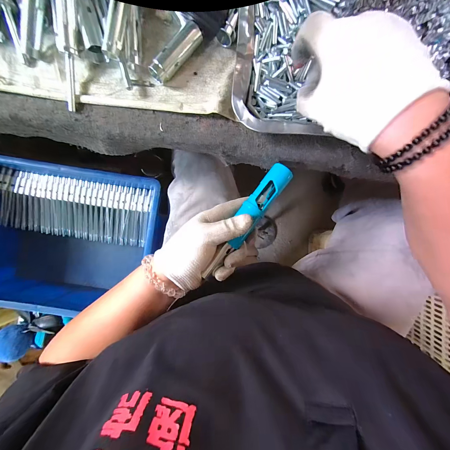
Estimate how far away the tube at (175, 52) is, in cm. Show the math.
Edge pixels: (198, 26), (153, 78)
True span ≈ 7.9 cm
Apparent span = √((198 − 153)² + (78 − 26)²) = 69 px
Focal length ≈ 210 px
Depth = focal length × true span / apparent span = 210 × 7.9 / 69 = 24.0 cm
